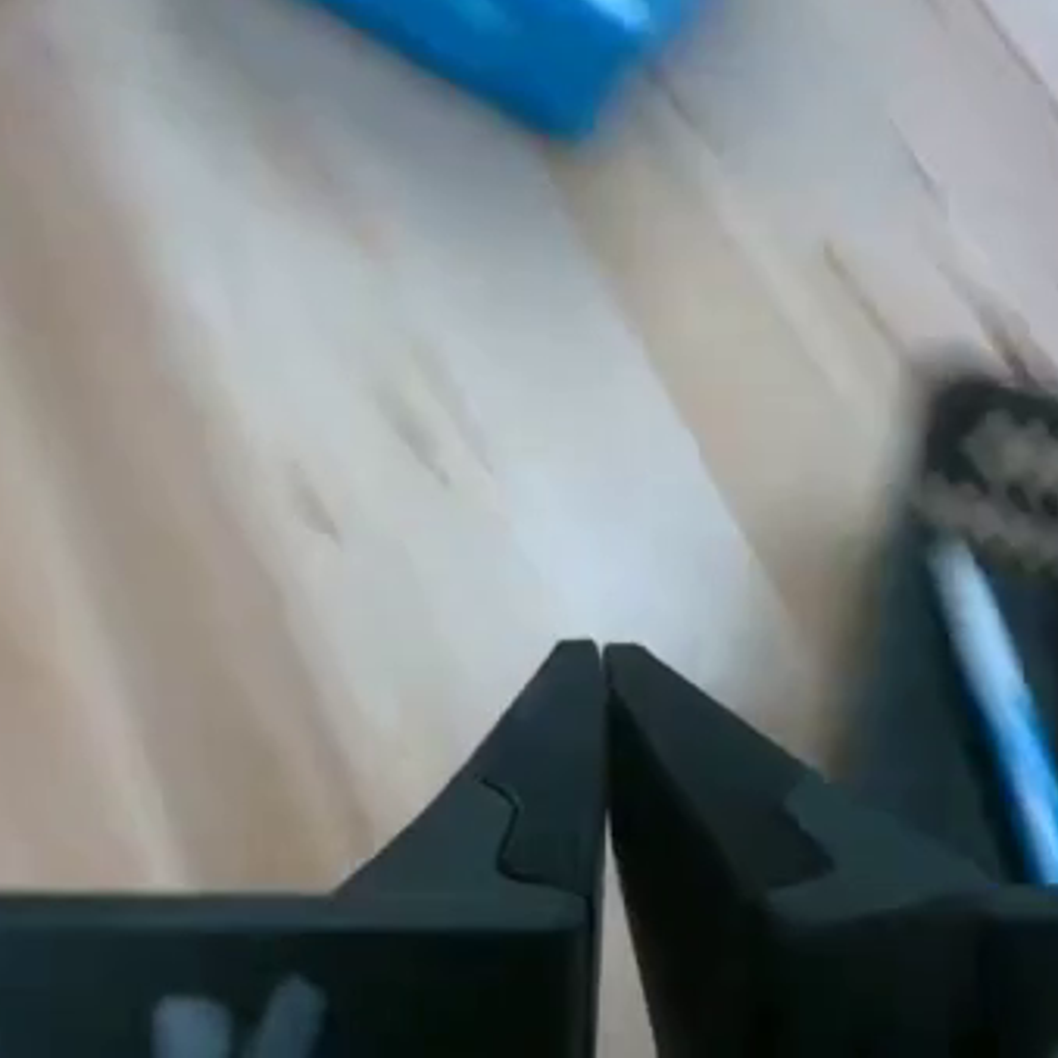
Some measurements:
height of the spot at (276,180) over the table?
0.0 inches
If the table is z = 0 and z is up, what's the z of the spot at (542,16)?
1.4 inches
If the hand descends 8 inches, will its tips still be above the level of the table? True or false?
false
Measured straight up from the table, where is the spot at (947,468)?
1.7 inches
